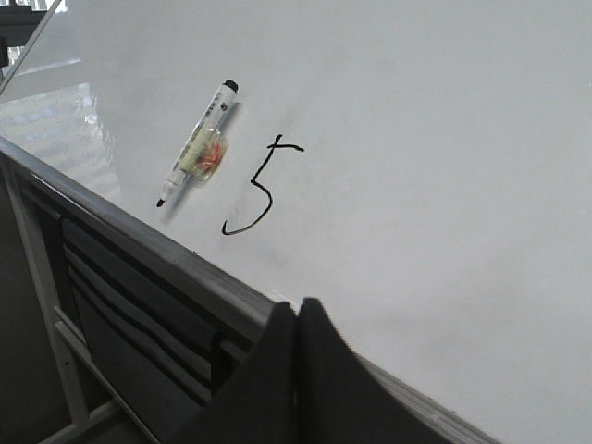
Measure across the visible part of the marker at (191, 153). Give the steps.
Actual span ~ 13.9 cm
Edge pixels: (159, 206), (234, 82)
Apparent span = sqrt((234 - 159)**2 + (206 - 82)**2) = 145 px
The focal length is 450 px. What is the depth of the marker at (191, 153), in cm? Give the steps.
Distance from the camera = focal length * actual span / apparent span = 450 * 13.9 / 145 = 43.1 cm
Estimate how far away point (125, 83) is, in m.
0.56
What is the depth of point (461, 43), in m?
0.32
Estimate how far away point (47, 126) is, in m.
0.64
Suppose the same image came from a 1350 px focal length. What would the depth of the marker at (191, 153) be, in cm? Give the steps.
Distance from the camera = focal length * actual span / apparent span = 1350 * 13.9 / 145 = 129.4 cm
